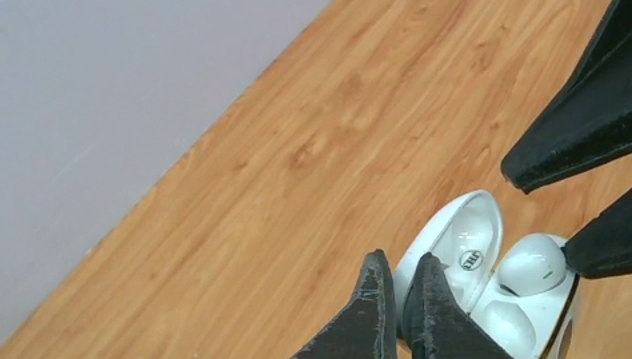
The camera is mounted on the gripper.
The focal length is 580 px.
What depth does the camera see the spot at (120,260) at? around 62.4 centimetres
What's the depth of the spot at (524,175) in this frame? around 12.8 centimetres
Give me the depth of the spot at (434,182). around 54.6 centimetres
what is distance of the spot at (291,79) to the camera around 74.6 centimetres
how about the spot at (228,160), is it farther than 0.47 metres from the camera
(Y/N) Y
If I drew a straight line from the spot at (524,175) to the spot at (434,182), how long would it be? around 42.3 centimetres
